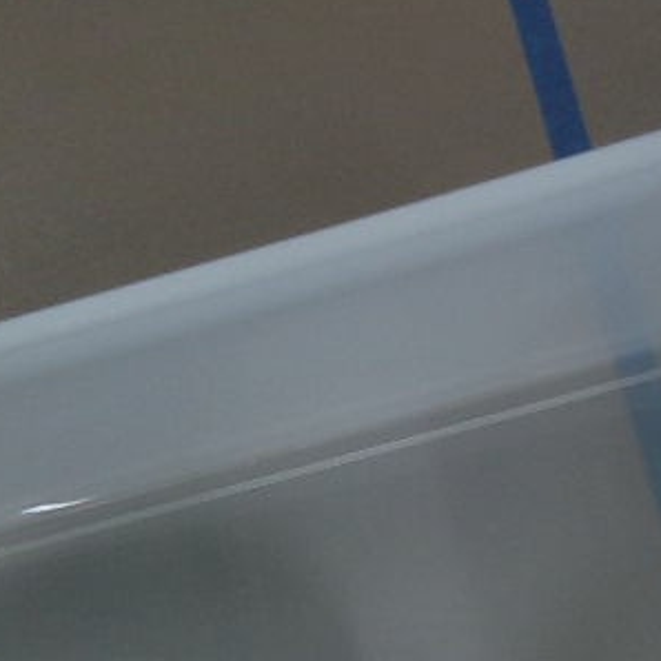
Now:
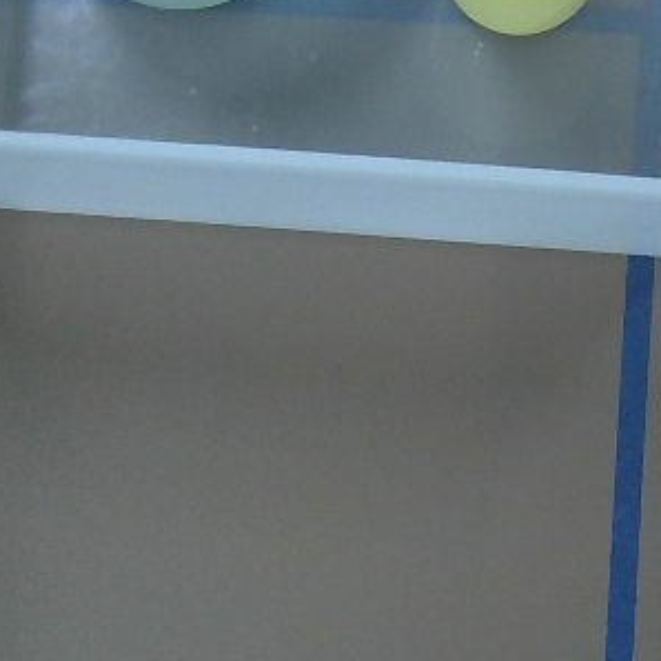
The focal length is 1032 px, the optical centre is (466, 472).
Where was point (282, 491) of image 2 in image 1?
out of view
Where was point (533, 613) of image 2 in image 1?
out of view
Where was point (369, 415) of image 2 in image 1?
out of view
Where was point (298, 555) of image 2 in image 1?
out of view
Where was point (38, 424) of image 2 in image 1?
out of view
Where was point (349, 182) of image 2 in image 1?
out of view
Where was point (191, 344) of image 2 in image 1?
out of view
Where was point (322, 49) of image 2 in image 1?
out of view
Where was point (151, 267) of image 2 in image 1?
out of view
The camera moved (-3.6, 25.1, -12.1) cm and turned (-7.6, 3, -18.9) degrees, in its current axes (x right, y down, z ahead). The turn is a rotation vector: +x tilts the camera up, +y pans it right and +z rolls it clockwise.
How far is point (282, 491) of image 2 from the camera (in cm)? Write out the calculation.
Same point in image 1: out of view, so can't triangulate
Estimated depth ≈ 37.3 cm
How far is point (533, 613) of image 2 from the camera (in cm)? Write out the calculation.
Same point in image 1: out of view, so can't triangulate
Estimated depth ≈ 37.2 cm
